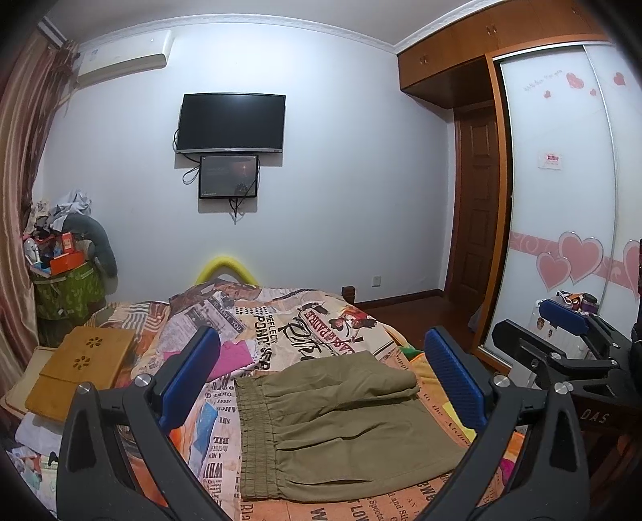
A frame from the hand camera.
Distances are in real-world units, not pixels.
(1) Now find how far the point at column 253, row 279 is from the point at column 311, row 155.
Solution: About 99.5 centimeters
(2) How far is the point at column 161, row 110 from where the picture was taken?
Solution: About 121.5 centimeters
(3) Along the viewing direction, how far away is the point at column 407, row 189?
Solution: About 205.9 centimeters
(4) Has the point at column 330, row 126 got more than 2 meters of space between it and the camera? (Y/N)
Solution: N
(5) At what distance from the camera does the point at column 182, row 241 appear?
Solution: About 150.0 centimeters
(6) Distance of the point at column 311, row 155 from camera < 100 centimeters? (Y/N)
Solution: N
